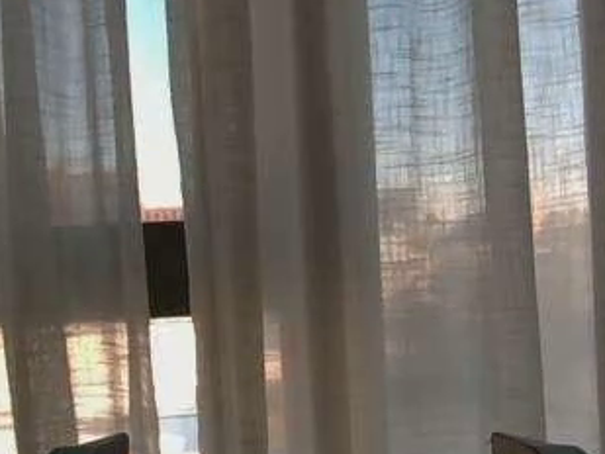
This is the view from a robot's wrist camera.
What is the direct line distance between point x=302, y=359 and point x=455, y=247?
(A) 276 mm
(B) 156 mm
B
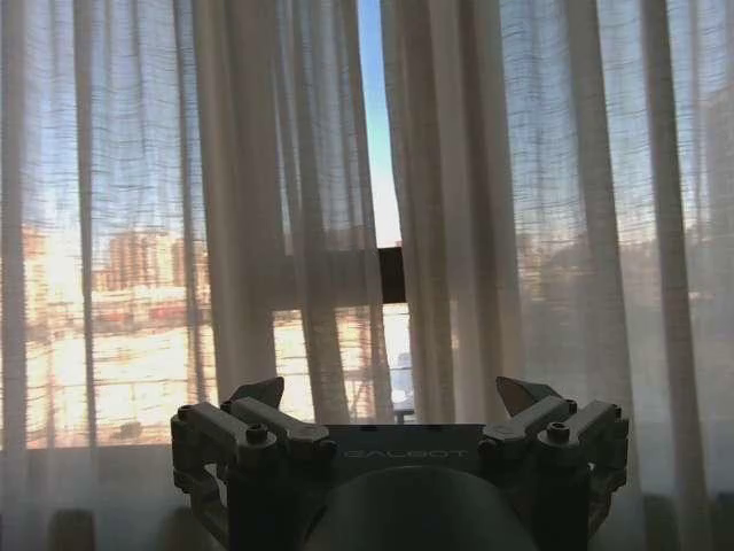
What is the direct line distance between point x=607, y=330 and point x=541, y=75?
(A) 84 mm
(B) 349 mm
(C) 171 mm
B
